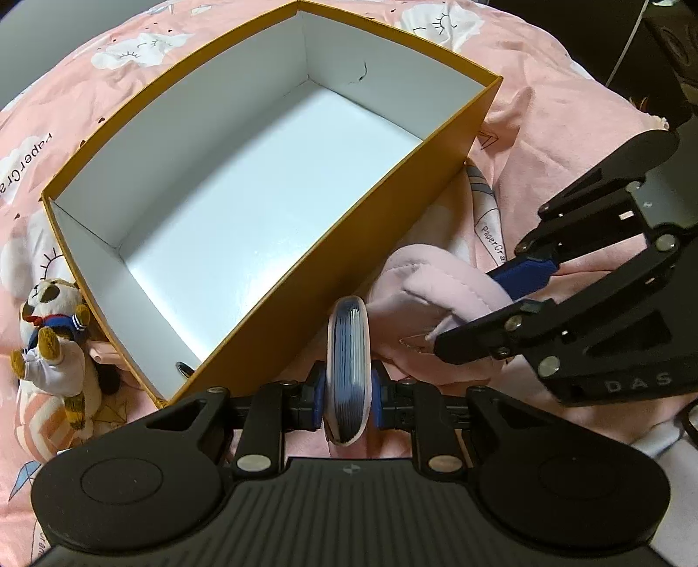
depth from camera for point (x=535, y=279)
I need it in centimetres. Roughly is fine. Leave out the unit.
13
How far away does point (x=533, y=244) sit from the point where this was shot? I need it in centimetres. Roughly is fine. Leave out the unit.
13
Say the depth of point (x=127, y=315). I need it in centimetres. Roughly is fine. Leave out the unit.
17
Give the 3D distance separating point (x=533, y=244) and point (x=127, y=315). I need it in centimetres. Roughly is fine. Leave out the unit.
23
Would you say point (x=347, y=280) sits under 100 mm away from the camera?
no
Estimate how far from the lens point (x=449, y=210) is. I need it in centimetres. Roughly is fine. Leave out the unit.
27
